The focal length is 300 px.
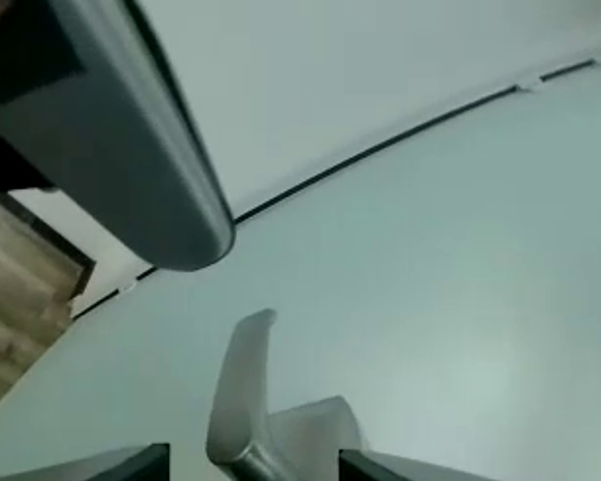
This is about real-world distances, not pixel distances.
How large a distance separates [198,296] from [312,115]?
1.766 feet

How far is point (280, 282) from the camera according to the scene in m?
0.592

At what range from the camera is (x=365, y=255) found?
54.9cm

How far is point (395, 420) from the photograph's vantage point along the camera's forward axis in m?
0.325

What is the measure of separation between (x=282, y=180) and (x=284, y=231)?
0.179 metres

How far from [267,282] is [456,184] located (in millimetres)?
428

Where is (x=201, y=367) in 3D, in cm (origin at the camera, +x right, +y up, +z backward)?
(-18.8, -24.2, -51.4)

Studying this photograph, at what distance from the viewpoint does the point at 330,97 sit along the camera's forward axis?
2.460ft

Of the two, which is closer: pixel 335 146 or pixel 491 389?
pixel 491 389

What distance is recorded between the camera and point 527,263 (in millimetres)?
405

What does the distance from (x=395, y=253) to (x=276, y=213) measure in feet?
1.138

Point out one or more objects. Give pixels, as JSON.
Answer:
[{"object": "metal lever handle", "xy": [245, 403]}, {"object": "glass door", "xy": [564, 263]}]

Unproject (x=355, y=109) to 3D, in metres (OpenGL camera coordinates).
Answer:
(0.144, 0.337, -0.770)

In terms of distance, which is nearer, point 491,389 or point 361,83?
point 491,389

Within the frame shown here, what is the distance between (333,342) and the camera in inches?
17.56

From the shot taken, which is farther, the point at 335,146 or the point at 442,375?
the point at 335,146

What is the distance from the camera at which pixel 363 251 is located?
557 millimetres

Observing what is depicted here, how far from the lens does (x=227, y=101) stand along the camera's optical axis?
0.729 meters
